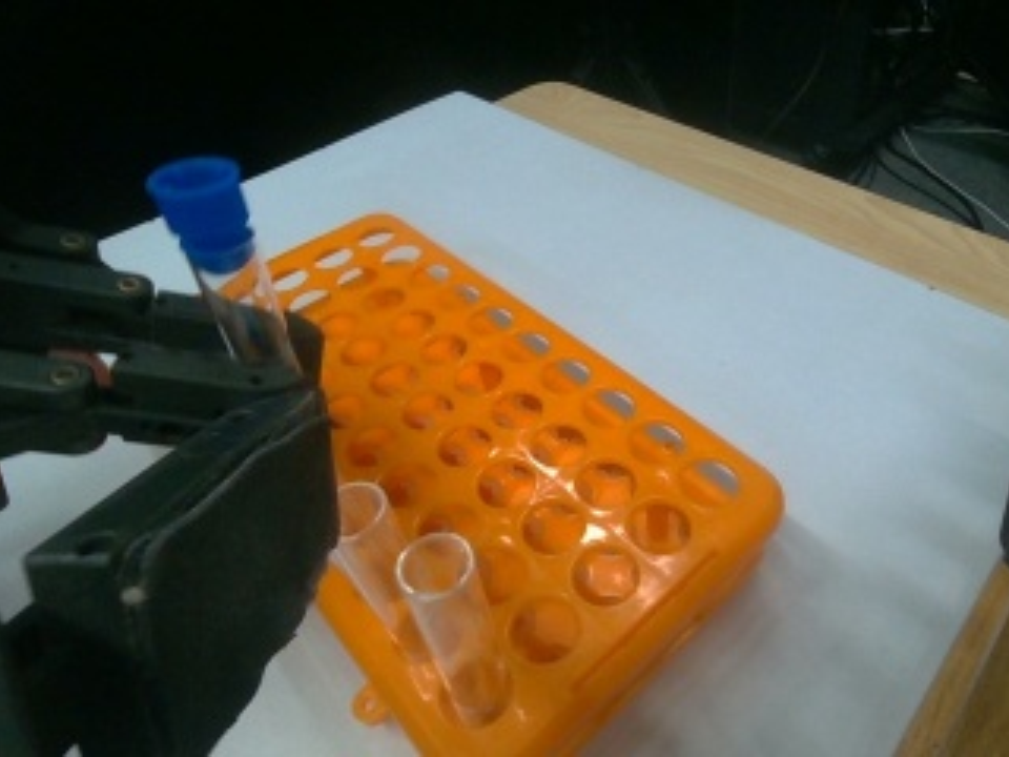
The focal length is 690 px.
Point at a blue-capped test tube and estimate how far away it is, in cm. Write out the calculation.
Pixel: (193, 187)
Opposite edges: (183, 160), (284, 363)
Size in the image = sqrt((284 - 183)^2 + (363 - 160)^2) = 227 px
True size ≈ 4.7 cm
Depth = focal length * true size / size in the image = 690 * 4.7 / 227 = 14.3 cm
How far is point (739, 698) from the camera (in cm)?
21.0
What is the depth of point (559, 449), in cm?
22.6
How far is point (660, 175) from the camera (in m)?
0.437
